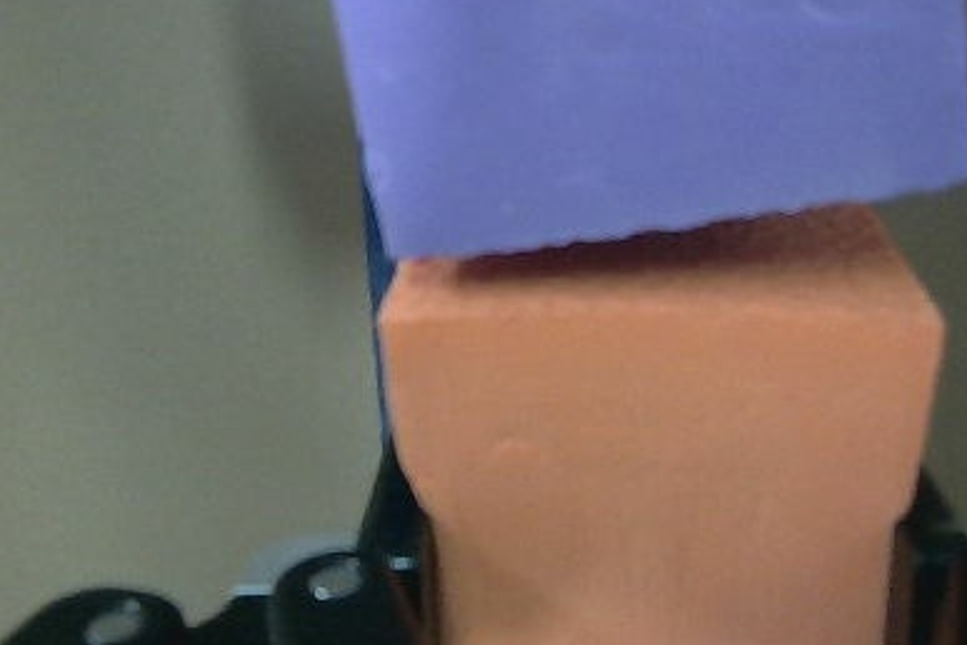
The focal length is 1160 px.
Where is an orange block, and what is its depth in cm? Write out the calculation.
Pixel: (650, 436)
Edges: (421, 497), (910, 497)
Size in pixels = 910 - 421 = 489 px
True size: about 5.1 cm
Distance from the camera = focal length * true size / size in pixels = 1160 * 5.1 / 489 = 12.1 cm
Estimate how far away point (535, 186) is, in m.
0.105
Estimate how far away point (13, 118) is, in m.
0.173
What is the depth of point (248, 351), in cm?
17.9
